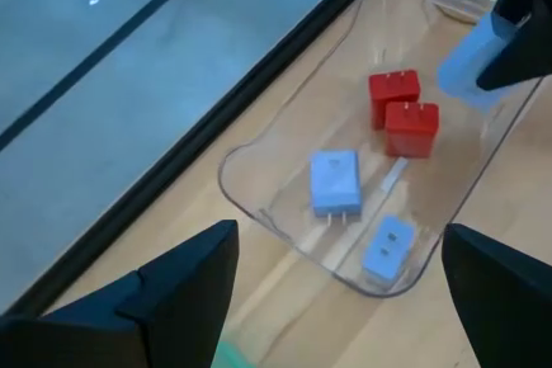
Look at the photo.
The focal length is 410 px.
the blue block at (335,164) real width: 4.4 cm
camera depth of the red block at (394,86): 37.7 cm
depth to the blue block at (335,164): 38.5 cm
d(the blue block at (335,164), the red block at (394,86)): 8.9 cm
